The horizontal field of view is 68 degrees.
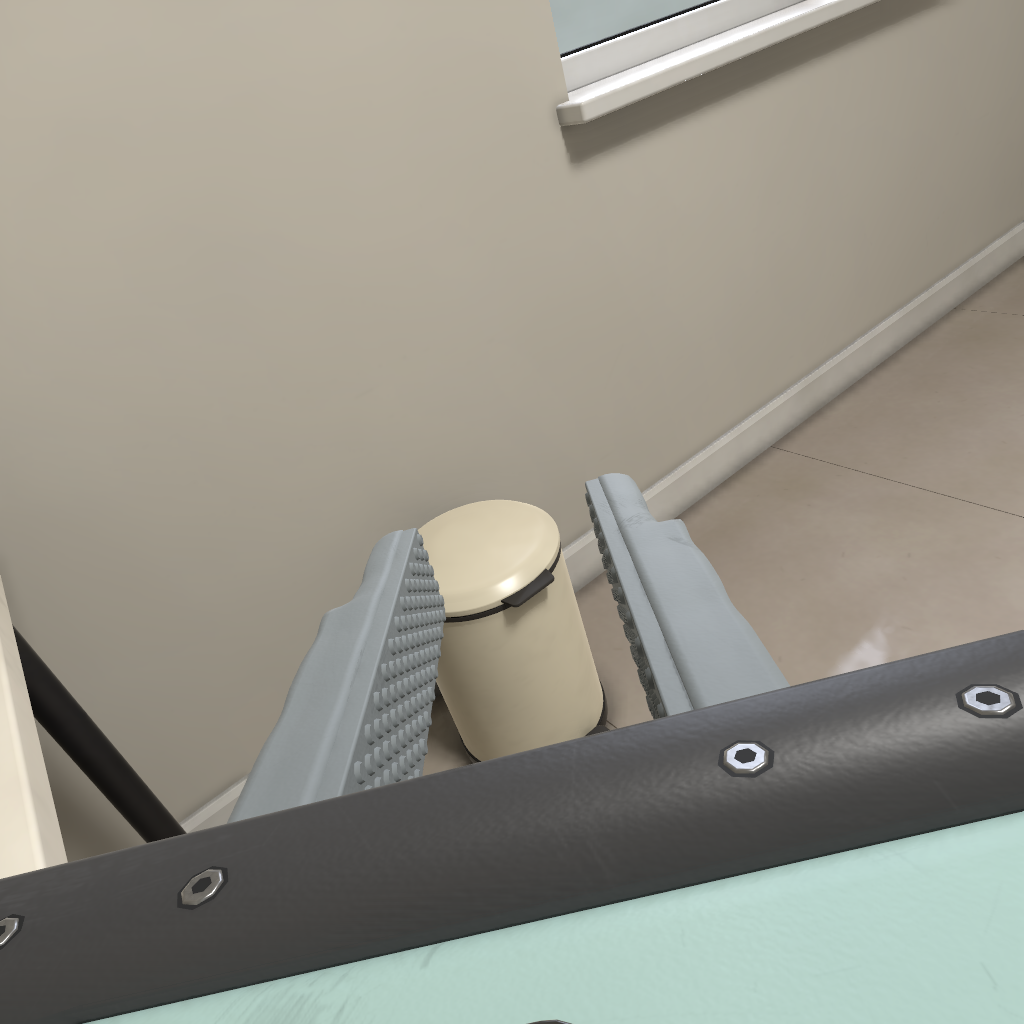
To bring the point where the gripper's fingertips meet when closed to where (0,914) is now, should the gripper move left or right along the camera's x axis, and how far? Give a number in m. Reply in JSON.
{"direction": "left", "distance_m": 0.050}

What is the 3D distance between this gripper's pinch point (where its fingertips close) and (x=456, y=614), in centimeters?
80.6

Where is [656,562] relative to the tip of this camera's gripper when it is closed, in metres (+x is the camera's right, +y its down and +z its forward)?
(0.024, 0.000, -0.058)

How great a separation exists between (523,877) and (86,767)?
3.178ft

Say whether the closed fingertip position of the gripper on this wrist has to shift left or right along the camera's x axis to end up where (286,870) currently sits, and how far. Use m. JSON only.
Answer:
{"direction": "left", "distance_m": 0.021}

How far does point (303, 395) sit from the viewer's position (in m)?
1.061

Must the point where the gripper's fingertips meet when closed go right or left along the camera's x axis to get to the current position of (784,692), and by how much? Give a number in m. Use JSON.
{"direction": "right", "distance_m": 0.026}

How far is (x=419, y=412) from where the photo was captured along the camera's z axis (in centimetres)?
118.1

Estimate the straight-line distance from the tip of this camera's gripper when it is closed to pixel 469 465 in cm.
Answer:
109.0

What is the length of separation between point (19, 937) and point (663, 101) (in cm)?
144.7

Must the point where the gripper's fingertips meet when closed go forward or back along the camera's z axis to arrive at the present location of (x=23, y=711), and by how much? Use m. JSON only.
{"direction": "forward", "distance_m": 0.216}

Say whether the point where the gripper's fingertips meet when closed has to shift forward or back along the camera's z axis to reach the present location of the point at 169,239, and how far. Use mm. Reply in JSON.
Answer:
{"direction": "forward", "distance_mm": 718}

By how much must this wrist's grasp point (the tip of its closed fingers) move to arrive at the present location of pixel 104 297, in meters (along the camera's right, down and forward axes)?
(-0.475, -0.259, 0.696)

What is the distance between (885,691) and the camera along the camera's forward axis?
68 millimetres

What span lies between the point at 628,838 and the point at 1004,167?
254.8 cm

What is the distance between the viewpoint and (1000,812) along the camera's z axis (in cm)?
5.5

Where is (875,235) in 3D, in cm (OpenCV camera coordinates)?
(84.9, -64.6, 176.8)

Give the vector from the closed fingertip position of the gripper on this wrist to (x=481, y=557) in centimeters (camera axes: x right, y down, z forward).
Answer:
(-4.1, 5.2, 82.5)

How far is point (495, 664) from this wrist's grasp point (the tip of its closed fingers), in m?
0.867

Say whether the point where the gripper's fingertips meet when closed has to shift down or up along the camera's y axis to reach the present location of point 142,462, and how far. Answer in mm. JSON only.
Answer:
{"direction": "up", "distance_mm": 72}
